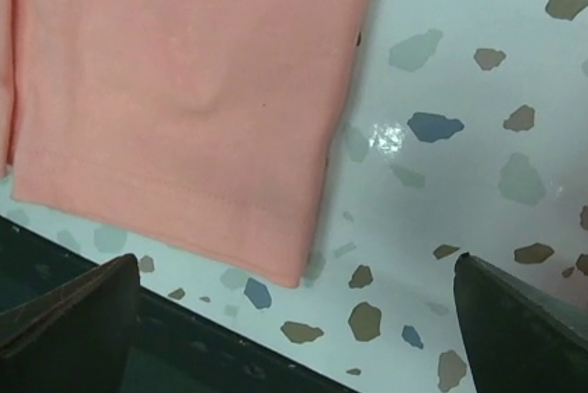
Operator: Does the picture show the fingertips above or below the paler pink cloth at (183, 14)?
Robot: below
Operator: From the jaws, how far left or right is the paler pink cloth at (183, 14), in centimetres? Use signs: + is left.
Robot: +4.6
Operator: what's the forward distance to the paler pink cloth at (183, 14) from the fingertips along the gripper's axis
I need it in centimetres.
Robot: 11.6
